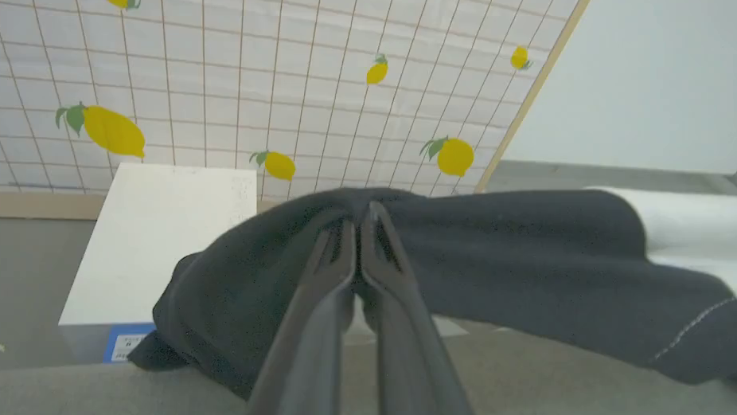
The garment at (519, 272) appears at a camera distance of 16.0 centimetres.
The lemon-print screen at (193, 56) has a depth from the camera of 52.3 centimetres.
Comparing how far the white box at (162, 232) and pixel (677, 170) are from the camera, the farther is pixel (677, 170).
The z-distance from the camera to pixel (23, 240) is 62.8 centimetres.
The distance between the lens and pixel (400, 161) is 75.2 centimetres.
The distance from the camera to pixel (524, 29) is 61.3 centimetres.
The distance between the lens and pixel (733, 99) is 114.1 centimetres.
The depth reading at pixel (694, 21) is 91.4 centimetres.
